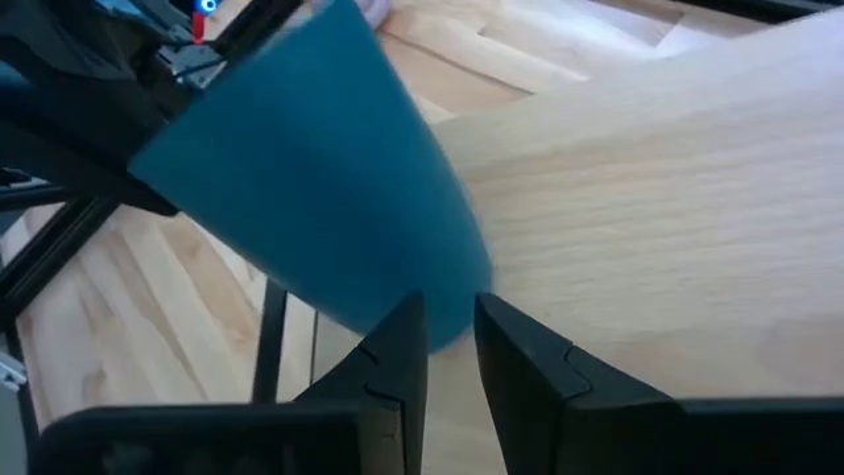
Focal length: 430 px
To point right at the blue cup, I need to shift 3.8 centimeters left and 3.7 centimeters up.
